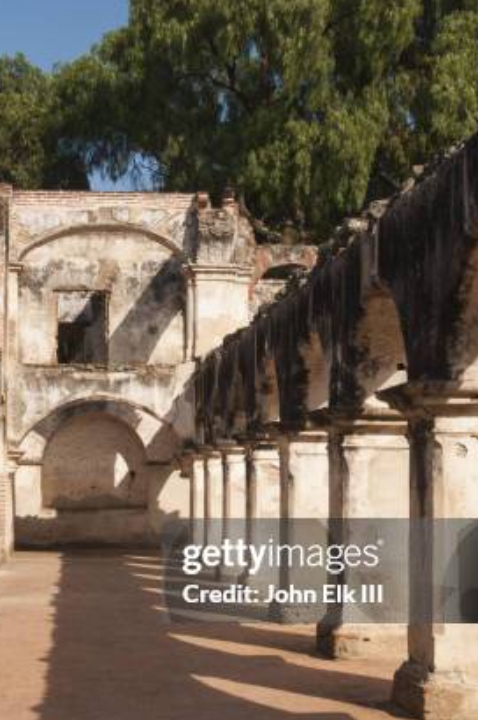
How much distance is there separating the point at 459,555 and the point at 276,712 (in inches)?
62.1

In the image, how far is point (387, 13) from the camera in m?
33.9

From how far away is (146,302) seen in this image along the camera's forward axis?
2896cm

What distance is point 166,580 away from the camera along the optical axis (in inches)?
794

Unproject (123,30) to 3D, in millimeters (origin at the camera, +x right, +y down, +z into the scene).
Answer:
(-3067, -8777, 35673)

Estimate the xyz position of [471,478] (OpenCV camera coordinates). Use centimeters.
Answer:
(148, 75, 841)

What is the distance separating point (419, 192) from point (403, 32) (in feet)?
87.6

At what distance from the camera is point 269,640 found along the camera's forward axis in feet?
41.2

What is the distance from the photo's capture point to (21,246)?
91.7 feet

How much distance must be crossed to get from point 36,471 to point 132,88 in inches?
489

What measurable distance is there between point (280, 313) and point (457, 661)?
734 centimetres

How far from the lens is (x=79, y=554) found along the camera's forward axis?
26386 millimetres

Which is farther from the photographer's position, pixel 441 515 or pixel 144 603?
pixel 144 603

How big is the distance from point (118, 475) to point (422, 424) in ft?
67.9

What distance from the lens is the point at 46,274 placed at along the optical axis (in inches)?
1131

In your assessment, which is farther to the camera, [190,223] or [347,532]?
[190,223]

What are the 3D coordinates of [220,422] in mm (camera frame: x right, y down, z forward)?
(-296, 1000, 21297)

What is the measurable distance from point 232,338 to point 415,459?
11533 millimetres

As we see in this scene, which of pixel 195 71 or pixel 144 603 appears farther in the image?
pixel 195 71

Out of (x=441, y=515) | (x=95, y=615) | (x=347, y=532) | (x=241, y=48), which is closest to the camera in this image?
(x=441, y=515)

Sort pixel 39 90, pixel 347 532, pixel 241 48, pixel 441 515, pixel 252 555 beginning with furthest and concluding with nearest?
pixel 39 90 → pixel 241 48 → pixel 252 555 → pixel 347 532 → pixel 441 515

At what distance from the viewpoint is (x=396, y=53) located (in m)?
34.7

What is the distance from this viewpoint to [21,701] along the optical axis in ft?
29.5
